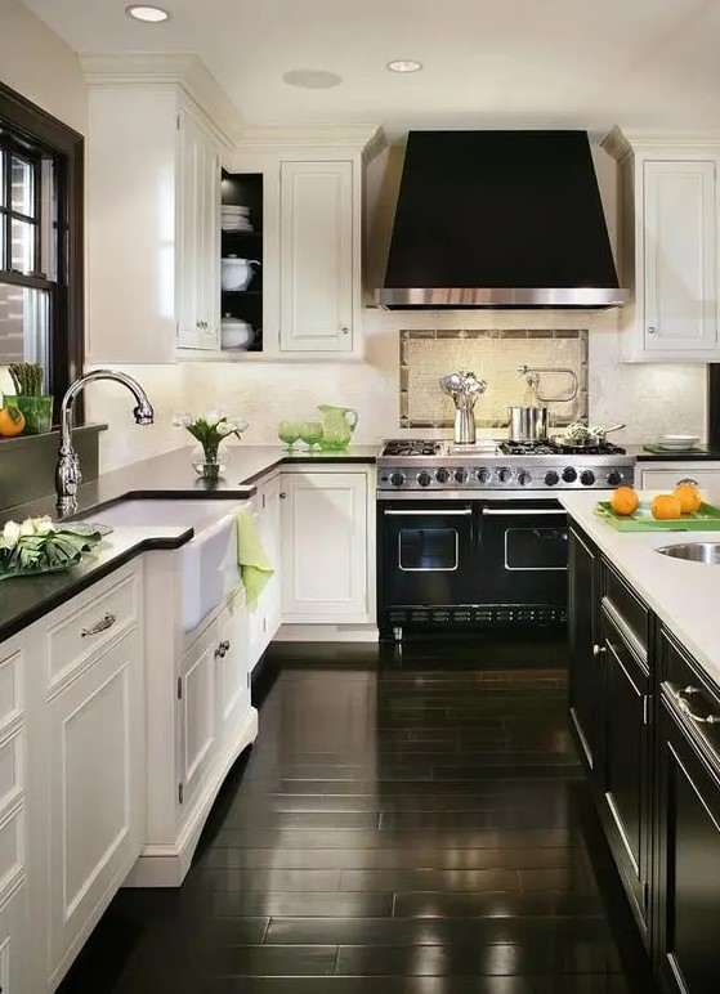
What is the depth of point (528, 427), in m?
5.688
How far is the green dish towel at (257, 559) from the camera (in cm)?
365.4
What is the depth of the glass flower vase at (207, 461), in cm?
445.3
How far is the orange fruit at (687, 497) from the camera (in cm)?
317.2
